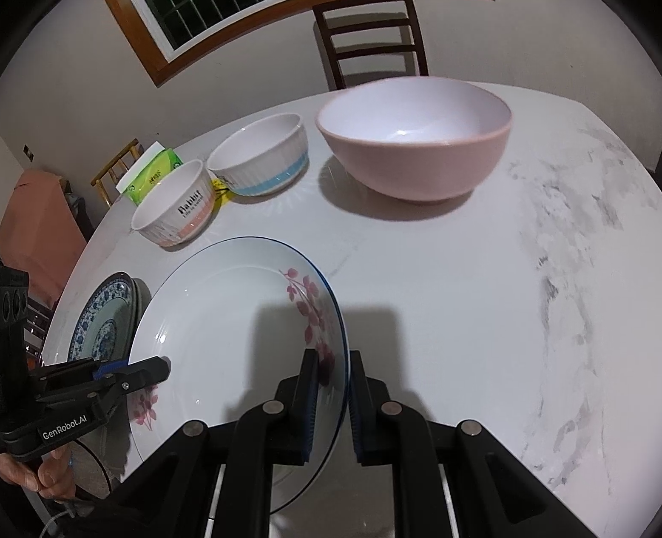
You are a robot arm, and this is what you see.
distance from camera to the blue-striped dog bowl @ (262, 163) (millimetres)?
About 222mm from the camera.
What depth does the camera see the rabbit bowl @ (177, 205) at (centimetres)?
About 22.6cm.
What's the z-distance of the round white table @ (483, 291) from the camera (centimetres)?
Somewhere near 15.0cm.
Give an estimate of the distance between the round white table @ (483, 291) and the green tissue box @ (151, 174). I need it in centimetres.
Roughly 56.4cm.
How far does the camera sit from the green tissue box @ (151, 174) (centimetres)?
Estimated at 40.8cm.
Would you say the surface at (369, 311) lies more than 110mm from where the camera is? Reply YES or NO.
YES
